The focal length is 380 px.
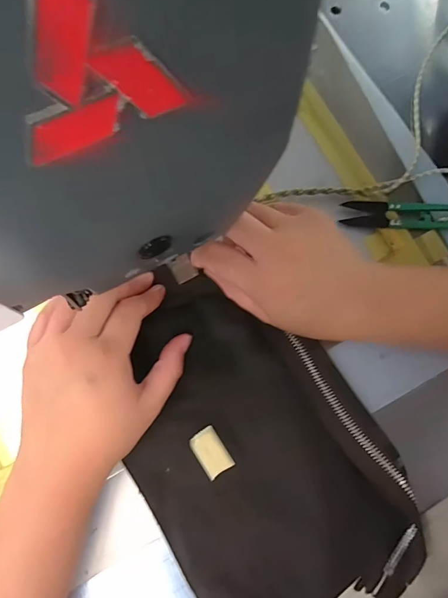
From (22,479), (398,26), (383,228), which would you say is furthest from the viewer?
(398,26)

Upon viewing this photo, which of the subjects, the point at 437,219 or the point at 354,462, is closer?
the point at 354,462

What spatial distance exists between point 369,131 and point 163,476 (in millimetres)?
326

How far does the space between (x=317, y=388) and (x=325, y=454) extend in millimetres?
46

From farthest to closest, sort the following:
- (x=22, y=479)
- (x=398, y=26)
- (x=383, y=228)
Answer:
(x=398, y=26) > (x=383, y=228) > (x=22, y=479)

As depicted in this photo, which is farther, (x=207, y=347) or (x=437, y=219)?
(x=437, y=219)

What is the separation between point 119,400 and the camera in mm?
225

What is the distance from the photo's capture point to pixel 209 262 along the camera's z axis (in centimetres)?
23.6

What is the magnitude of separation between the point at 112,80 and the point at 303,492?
0.238 meters

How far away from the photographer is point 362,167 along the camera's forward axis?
0.321 meters

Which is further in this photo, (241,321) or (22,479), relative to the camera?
(241,321)

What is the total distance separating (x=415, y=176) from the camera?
0.320m

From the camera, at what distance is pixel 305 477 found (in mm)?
236

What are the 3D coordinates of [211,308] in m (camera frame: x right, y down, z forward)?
(-0.009, 0.008, 0.279)

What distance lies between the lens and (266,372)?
26.2 cm

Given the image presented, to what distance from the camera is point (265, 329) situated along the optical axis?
0.270 m

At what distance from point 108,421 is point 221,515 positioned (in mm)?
97

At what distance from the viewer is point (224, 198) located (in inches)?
5.95

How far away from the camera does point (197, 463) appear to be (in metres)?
0.248

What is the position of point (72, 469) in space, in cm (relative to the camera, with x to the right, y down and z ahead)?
(-8.6, 9.7, 20.9)

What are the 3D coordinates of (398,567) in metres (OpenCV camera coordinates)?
(0.112, 0.173, 0.219)

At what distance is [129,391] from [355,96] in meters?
0.310

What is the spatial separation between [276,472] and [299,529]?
0.119 feet
